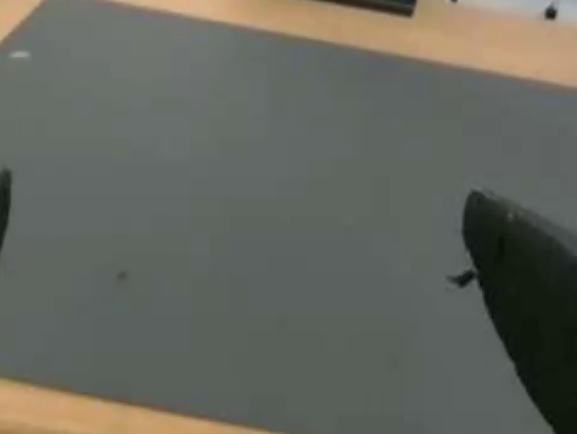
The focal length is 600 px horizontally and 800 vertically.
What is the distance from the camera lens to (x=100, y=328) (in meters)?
0.227

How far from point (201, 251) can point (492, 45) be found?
47.7 centimetres

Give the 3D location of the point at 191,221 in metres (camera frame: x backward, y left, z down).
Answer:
(-0.297, 0.050, 0.002)

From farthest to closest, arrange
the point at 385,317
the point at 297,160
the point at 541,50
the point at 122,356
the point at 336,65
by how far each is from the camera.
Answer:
1. the point at 541,50
2. the point at 336,65
3. the point at 297,160
4. the point at 385,317
5. the point at 122,356

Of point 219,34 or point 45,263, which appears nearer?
point 45,263

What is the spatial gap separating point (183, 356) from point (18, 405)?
0.064 meters

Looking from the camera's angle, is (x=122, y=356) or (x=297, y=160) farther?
(x=297, y=160)

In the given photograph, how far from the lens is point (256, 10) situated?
602mm

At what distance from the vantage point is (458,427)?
238 mm

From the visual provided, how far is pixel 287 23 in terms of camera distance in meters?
0.591

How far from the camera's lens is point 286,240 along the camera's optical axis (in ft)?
0.994

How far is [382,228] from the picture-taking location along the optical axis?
13.05 inches

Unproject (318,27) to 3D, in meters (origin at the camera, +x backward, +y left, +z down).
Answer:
(-0.595, -0.027, -0.140)

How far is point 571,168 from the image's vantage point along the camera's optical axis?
17.40 inches

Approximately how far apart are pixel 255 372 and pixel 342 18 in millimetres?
466

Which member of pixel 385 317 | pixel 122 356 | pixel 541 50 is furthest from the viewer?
pixel 541 50

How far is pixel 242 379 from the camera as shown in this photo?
0.751ft

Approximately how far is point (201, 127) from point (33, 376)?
0.196 metres

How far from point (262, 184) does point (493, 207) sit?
8.53 inches

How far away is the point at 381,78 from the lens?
0.508 metres

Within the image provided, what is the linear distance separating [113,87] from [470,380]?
26.3 centimetres

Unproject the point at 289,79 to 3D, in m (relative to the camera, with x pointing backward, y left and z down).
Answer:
(-0.467, 0.001, -0.080)

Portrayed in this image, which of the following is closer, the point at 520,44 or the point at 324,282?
the point at 324,282
